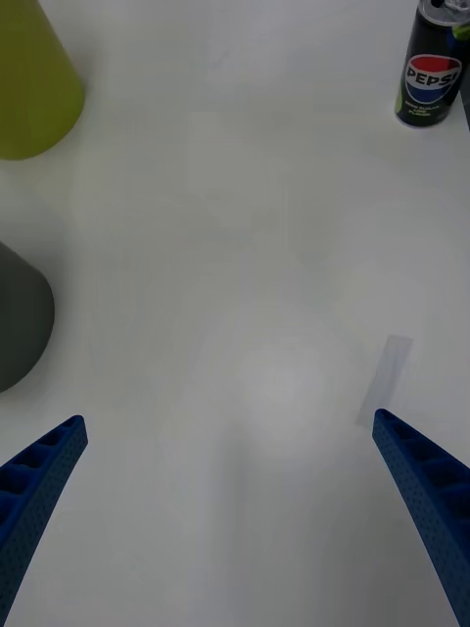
In terms of distance from the camera, by what margin does the point at 197,104 exceed the point at 325,449, in centimeters?

15.0 centimeters

Guess how far the can at 432,72 is from the lens. Give it in centimeters.

33.9 centimeters

Which one's further back, the point at 380,505 or the point at 113,274?

the point at 113,274

From where this photo was taken, how far away is the point at 23,180, in centimeters?

48.5 centimeters

depth from camera for the point at 423,81
Give it in centimeters.

35.1 centimeters

Estimate the distance from the camera to the point at 258,361. Give it in centimeters.

35.4 centimeters

In three-dimensional space, how far apart are the can at 432,72 and the point at 258,361, in centimeters?

30.1 centimeters

